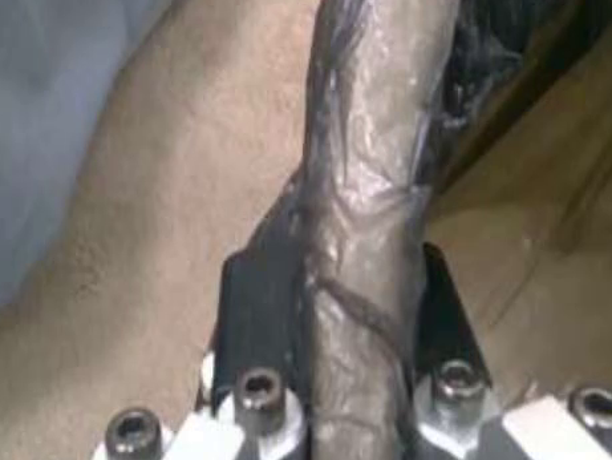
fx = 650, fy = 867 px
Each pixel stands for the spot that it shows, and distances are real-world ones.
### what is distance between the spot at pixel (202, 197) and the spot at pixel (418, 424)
It's about 39.7 centimetres.

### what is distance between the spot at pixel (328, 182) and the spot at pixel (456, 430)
It's about 3.6 centimetres.

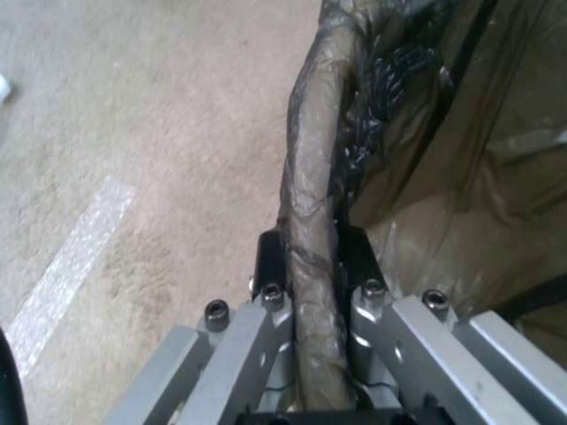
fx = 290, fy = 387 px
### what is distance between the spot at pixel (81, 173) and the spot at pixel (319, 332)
It's about 34.1 centimetres.

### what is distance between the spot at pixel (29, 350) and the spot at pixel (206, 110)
It's about 26.2 centimetres.

